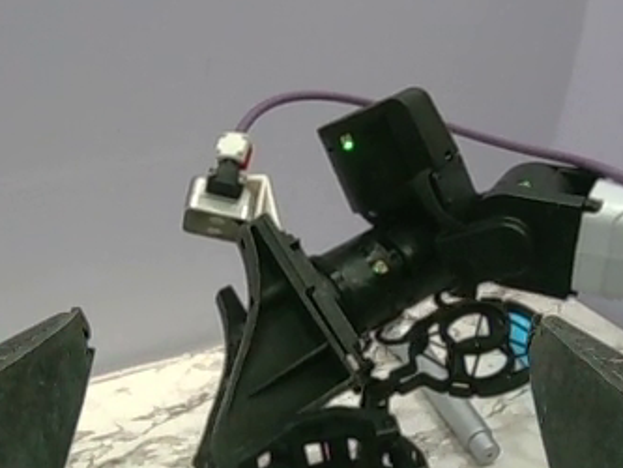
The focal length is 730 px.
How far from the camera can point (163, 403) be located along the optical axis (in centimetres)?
76.8

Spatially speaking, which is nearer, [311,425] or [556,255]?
[311,425]

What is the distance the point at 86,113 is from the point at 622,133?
674mm

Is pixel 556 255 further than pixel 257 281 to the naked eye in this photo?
Yes

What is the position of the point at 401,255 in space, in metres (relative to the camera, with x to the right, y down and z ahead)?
(0.053, 0.013, 0.431)

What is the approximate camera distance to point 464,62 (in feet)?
2.930

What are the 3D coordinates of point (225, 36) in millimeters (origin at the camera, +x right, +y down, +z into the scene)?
(-83, -192, 718)

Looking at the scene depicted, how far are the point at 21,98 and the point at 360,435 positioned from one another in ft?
1.511

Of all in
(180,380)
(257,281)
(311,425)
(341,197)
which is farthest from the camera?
(341,197)

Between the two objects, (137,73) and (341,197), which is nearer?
(137,73)

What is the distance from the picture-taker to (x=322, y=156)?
0.839 m

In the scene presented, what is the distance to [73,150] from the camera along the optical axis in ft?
2.259

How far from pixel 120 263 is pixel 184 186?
0.103 m

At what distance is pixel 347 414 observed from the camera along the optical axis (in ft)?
1.147

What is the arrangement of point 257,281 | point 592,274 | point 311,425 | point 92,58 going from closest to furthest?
1. point 311,425
2. point 257,281
3. point 592,274
4. point 92,58

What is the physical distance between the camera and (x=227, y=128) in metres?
0.762

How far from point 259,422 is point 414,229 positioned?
5.90 inches

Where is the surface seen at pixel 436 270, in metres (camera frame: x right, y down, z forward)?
(0.075, 0.022, 0.433)

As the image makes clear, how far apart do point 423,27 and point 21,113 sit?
445 mm

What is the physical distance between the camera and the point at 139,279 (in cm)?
78.3

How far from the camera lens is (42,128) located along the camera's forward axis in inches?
26.18

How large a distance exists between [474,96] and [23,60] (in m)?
0.539

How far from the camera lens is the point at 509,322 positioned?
0.527m
